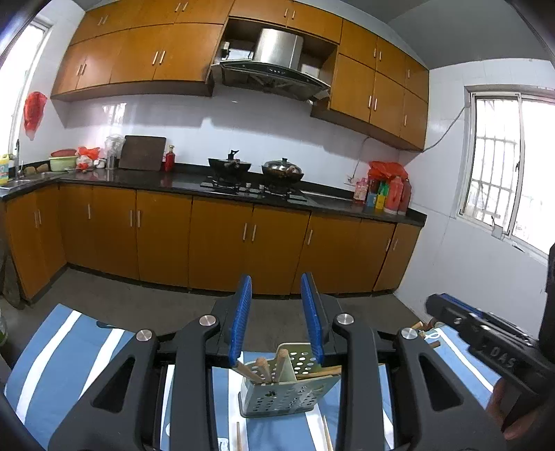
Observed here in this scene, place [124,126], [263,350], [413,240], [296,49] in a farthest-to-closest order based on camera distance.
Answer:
[413,240] > [124,126] > [296,49] > [263,350]

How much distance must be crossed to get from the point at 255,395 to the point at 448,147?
216.6 centimetres

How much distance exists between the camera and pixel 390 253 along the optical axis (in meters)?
1.68

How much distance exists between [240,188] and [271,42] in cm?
117.6

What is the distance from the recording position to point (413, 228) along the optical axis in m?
1.67

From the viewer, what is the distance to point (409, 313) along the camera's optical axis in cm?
160.3

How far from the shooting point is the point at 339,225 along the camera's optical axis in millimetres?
1485

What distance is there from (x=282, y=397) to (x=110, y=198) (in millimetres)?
1438

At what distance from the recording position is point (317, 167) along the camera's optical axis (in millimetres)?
1902

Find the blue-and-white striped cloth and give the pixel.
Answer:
[62,350]

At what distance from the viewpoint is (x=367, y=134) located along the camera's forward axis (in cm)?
185.4

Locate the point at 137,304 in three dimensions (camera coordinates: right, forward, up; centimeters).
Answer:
(-93.8, 114.6, -53.6)

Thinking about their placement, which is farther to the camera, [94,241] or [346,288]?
[346,288]

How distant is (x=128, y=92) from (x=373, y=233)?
2389mm

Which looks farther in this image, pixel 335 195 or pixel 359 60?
pixel 335 195

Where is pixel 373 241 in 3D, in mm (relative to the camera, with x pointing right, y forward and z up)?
(775, 1598, -133)

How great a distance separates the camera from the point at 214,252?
1357 mm

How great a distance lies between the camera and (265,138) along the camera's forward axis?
1.73 metres

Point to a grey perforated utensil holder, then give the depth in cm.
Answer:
(288, 389), 21.4 cm
